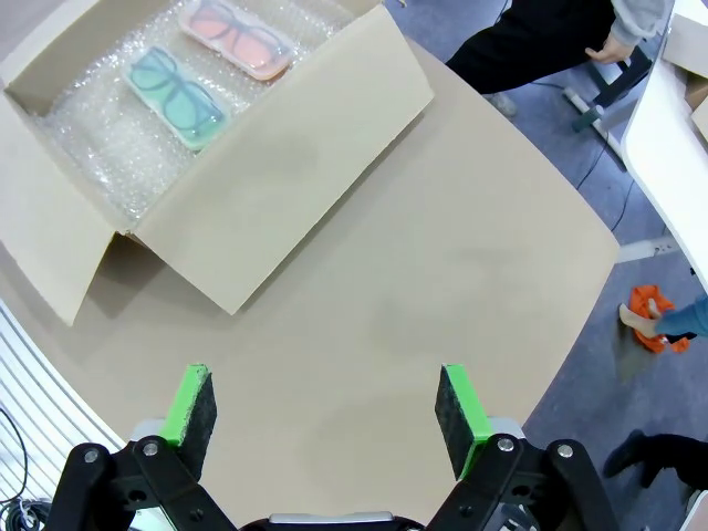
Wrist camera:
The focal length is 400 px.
Prompt: Where along the depth axis is the spot at pixel (395, 227), counting from the camera? [metres]
Response: approx. 0.438m

Prompt: The spot at pixel (135, 339) or the spot at pixel (27, 238): which one is farther away from the camera?
Response: the spot at pixel (135, 339)

Prompt: how far away is the spot at pixel (23, 310) from the camera in this shot
[metres]
Response: approx. 0.348m

